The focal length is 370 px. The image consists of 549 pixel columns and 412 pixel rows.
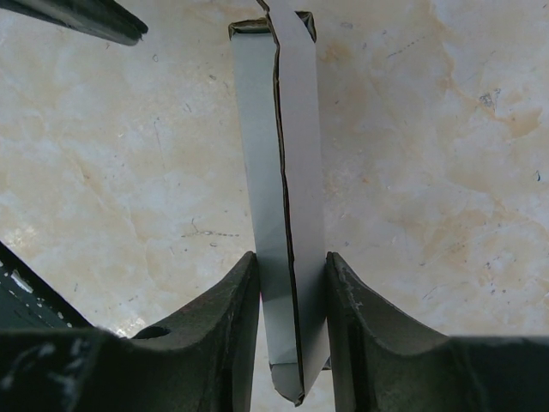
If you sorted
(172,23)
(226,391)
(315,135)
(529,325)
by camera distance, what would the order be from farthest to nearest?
(529,325)
(172,23)
(315,135)
(226,391)

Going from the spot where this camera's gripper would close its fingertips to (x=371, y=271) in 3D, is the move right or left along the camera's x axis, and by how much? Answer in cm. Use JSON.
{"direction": "right", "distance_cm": 5.1}

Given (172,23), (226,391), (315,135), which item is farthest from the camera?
(172,23)

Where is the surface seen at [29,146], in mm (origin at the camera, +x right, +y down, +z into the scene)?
(-126, -31, 201)

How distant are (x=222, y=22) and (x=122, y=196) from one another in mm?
105

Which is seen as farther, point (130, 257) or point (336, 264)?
point (130, 257)

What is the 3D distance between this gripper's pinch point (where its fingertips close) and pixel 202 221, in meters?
0.083

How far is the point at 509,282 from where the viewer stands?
227mm

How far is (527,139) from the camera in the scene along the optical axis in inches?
7.81

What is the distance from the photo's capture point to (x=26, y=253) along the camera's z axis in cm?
22.0

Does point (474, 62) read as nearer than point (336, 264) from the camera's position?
No

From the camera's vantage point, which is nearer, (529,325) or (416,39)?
(416,39)

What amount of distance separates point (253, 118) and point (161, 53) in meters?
0.097

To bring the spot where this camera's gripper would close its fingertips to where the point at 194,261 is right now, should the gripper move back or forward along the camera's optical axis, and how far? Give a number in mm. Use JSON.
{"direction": "forward", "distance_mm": 73}

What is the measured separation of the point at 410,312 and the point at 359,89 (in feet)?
0.469

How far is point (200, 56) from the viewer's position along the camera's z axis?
0.187 m

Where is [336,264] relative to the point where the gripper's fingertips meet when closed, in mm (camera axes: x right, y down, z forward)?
(13, -2, -24)

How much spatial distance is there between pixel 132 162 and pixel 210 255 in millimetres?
67

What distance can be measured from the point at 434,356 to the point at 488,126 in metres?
0.198

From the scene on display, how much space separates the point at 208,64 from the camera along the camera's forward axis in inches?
7.40

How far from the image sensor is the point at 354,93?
0.628 ft

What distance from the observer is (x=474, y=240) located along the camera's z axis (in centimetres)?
21.8

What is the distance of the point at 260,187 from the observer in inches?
4.81

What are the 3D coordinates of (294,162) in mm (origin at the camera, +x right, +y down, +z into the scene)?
(6, -13, 113)

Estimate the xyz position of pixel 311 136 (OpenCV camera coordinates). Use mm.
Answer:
(12, -22, 117)

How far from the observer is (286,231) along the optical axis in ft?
0.385

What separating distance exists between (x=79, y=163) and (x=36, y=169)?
0.075ft
